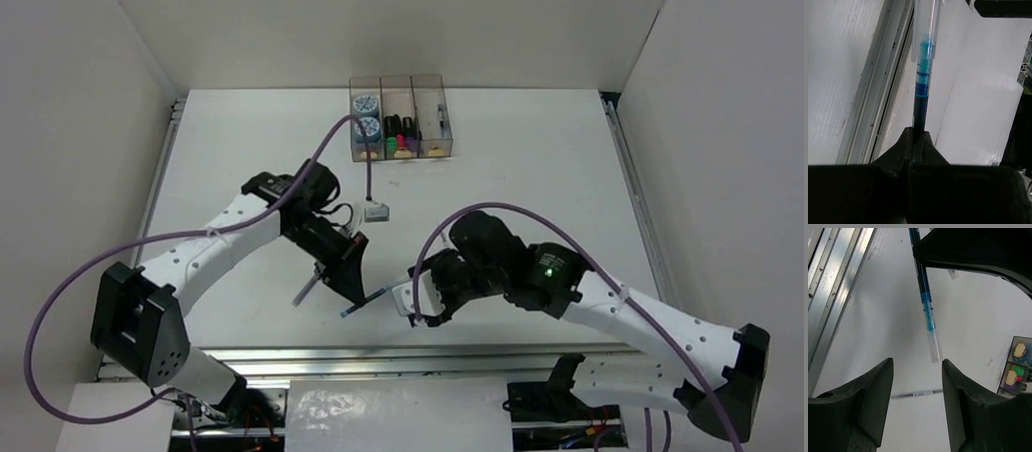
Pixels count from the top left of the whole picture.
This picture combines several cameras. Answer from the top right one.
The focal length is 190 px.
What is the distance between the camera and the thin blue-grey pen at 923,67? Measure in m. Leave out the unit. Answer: 0.121
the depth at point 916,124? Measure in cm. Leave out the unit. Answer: 14.1
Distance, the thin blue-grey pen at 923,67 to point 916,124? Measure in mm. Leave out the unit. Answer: 43
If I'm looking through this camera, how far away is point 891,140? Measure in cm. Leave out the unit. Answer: 33.8
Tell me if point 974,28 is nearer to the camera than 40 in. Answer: yes
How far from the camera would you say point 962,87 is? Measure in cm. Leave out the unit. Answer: 46.0
